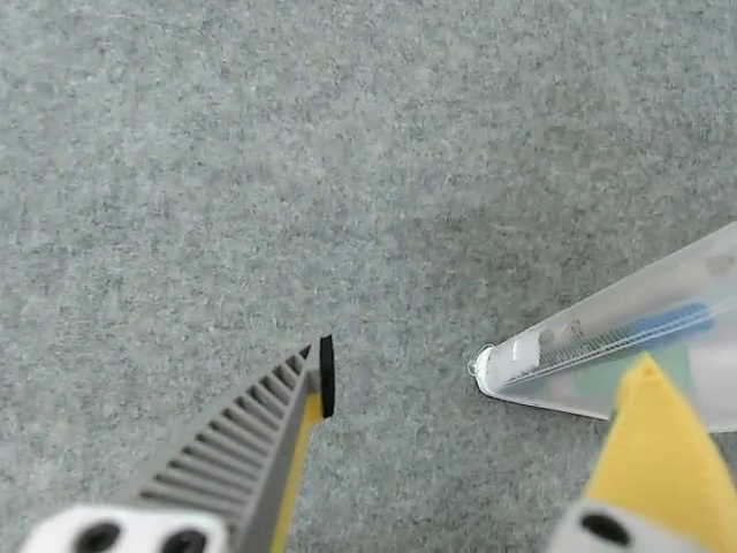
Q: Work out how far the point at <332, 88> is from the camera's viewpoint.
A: ~11.4 in.
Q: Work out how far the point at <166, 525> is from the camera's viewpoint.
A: ~2.8 in.
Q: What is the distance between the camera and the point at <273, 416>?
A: ~4.0 in.
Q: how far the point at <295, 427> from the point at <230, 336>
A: ~6.8 in.
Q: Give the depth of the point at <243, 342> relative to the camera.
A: ~10.6 in.
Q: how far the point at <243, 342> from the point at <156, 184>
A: ~3.7 in.
